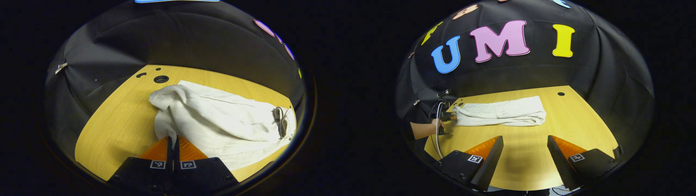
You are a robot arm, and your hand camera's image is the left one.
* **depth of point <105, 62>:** 31.5 cm
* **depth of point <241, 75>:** 29.6 cm
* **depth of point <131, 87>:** 27.2 cm
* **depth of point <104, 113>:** 18.3 cm
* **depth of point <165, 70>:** 35.9 cm
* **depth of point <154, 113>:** 19.1 cm
